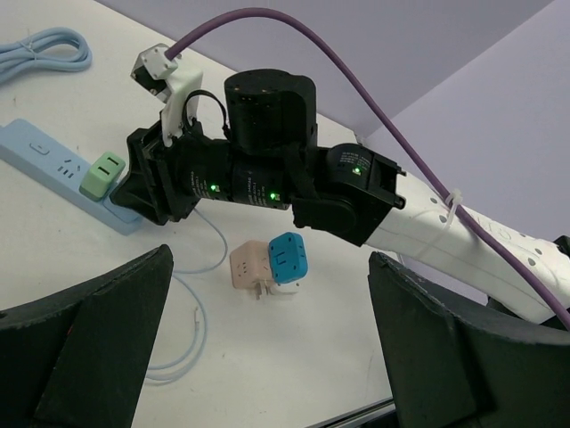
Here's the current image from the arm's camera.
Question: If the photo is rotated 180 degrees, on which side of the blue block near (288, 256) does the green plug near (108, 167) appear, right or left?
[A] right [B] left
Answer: A

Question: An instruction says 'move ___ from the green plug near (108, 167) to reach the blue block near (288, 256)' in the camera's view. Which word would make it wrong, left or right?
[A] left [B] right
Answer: A

